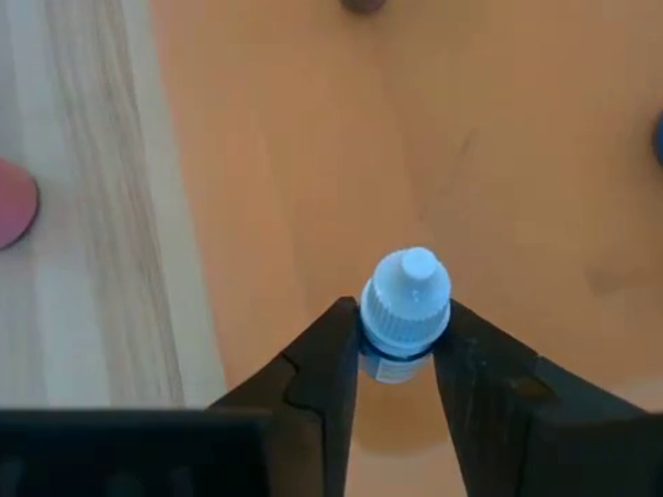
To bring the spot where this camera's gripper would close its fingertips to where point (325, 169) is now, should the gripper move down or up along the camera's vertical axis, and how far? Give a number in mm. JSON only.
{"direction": "up", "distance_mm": 47}

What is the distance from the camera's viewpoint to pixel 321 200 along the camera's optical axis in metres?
0.160

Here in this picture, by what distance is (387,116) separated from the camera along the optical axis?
0.536 ft

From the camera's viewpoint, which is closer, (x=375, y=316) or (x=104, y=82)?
(x=375, y=316)

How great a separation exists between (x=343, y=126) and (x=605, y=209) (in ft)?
0.316

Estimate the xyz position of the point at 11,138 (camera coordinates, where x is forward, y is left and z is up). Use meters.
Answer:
(0.182, 0.125, 0.043)

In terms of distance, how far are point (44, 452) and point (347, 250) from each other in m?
0.124

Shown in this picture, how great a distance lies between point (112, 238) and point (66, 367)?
47mm

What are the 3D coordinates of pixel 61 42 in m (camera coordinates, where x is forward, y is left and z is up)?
(0.188, 0.110, 0.084)

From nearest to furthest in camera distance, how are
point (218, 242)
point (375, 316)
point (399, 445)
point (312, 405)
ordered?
point (312, 405) → point (375, 316) → point (399, 445) → point (218, 242)

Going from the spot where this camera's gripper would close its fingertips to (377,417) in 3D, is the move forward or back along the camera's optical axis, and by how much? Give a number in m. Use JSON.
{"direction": "forward", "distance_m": 0.035}

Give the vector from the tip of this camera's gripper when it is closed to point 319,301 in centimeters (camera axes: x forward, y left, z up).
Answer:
(4.5, 2.1, 0.0)

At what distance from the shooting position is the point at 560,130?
6.07 inches

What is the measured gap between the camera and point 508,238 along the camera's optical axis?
149mm

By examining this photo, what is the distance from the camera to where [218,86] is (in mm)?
175

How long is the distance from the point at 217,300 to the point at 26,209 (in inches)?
3.07

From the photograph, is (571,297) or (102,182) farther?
(102,182)

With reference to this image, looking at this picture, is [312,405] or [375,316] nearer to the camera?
[312,405]

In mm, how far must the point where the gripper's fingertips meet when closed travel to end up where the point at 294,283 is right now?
56

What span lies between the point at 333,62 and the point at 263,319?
9.9cm

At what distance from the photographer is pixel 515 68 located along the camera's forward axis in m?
0.161

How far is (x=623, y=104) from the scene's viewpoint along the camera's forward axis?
0.153 meters

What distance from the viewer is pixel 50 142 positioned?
0.589ft

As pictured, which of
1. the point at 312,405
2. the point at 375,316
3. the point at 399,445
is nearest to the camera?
the point at 312,405

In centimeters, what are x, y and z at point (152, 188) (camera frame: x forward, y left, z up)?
(17.0, 6.6, 2.2)

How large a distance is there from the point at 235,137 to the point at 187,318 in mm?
68

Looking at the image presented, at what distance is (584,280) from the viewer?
143 mm
